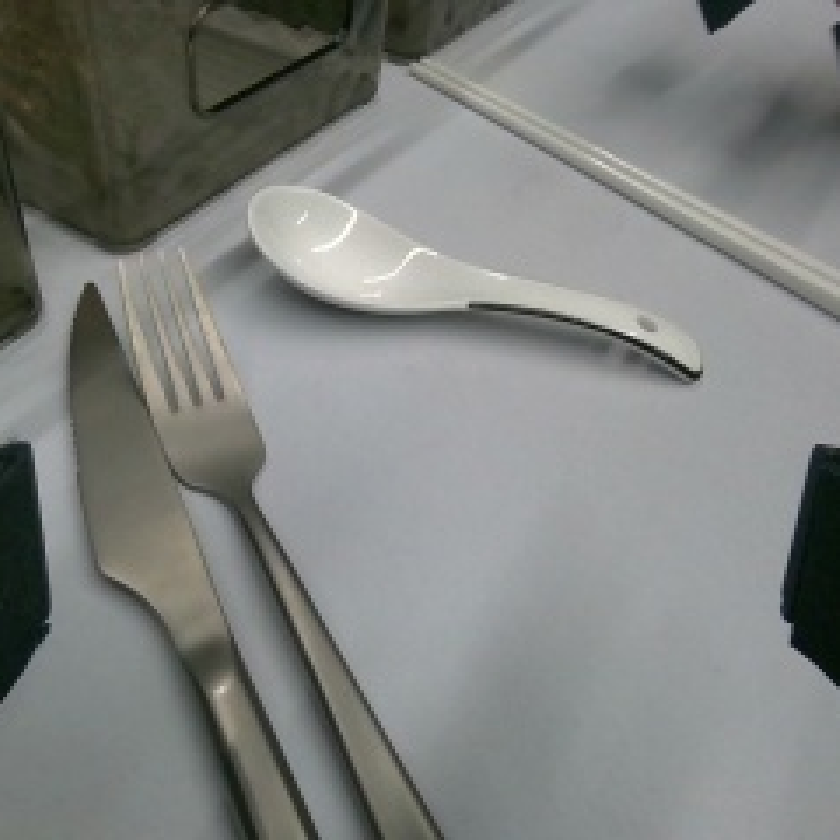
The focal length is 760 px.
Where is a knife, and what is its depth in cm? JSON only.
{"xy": [141, 540], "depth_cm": 16.3}
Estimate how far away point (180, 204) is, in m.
0.241
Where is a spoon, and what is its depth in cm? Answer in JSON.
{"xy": [337, 253], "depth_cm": 22.4}
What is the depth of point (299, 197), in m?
0.223
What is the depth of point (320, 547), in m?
0.170
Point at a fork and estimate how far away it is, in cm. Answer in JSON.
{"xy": [190, 379], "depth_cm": 20.0}
